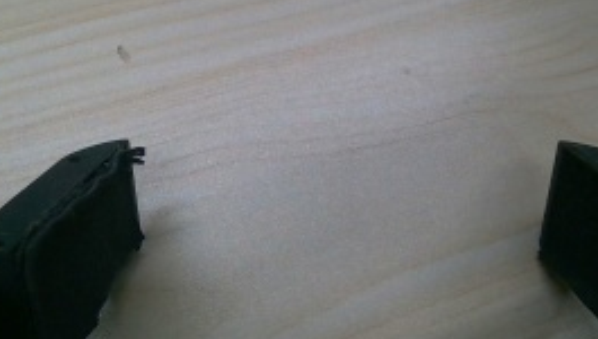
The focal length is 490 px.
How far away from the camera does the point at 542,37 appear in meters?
0.124

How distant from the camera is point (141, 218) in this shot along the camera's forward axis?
10.6cm

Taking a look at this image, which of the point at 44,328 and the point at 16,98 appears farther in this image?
the point at 16,98

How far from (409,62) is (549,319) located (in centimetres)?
6.5

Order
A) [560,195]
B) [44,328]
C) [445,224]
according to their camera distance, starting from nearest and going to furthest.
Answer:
[44,328] < [560,195] < [445,224]

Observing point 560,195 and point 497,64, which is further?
point 497,64

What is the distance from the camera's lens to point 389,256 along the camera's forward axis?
0.103 m

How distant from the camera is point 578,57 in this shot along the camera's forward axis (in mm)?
122

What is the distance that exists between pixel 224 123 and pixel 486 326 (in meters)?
0.071

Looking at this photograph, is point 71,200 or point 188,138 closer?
point 71,200

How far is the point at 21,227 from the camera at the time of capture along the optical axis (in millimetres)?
63

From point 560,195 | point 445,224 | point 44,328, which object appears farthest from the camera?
point 445,224

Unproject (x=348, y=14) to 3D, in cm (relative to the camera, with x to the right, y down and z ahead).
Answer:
(1.3, -4.1, 12.8)

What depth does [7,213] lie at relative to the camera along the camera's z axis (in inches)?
2.61

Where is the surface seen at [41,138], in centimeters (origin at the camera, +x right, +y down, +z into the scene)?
(-6.0, -0.7, 11.3)

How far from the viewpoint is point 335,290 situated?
10.0cm

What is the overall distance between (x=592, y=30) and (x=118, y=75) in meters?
0.122

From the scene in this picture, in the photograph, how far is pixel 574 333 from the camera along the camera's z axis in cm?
9.6

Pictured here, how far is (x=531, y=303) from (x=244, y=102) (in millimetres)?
76

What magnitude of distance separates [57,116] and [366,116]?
0.074 metres

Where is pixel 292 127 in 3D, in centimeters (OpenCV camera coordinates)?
(-0.2, -1.0, 11.5)

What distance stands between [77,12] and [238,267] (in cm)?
8.2

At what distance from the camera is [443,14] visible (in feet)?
0.418
